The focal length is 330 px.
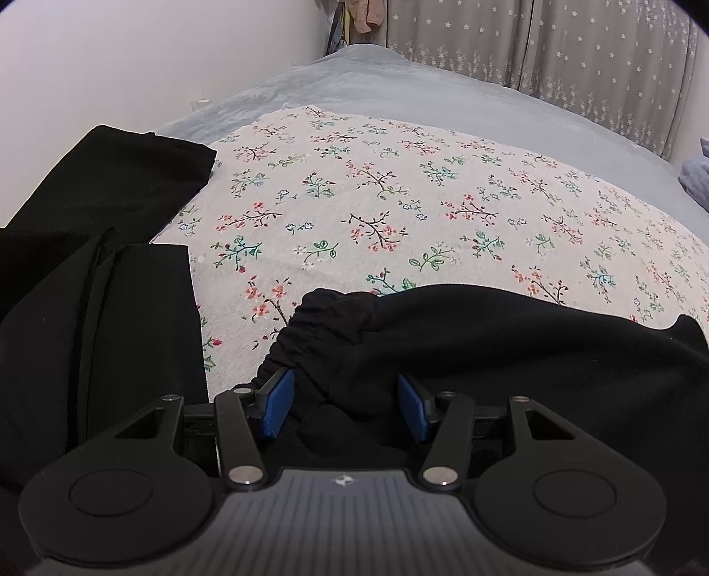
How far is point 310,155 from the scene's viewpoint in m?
0.354

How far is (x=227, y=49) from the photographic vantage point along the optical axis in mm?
1077

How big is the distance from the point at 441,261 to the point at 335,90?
1.855 feet

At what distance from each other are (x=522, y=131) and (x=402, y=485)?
0.671m

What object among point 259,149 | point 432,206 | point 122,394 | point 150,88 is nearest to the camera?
point 122,394

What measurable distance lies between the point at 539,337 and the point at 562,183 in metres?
0.330

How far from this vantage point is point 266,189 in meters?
0.306

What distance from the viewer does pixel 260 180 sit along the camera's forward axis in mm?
320

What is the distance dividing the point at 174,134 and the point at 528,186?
51.0 centimetres

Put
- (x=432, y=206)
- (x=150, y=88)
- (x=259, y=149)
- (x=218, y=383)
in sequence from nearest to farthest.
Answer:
(x=218, y=383)
(x=432, y=206)
(x=259, y=149)
(x=150, y=88)

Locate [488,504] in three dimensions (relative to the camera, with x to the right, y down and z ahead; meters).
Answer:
(0.026, 0.038, 0.047)

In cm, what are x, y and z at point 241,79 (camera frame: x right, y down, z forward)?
(-50.5, -105.0, 125.6)

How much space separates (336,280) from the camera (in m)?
0.229

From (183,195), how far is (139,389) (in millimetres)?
223

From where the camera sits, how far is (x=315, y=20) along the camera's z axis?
4.946 feet

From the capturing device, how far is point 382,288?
0.227m

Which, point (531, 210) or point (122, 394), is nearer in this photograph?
point (122, 394)

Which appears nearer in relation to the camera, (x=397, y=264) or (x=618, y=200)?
(x=397, y=264)

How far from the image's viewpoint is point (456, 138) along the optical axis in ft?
1.379

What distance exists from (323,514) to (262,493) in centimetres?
1.3

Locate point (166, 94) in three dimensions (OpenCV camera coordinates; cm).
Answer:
(-69.4, -78.6, 93.2)

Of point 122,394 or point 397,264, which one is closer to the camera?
point 122,394

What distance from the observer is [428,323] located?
0.157 metres
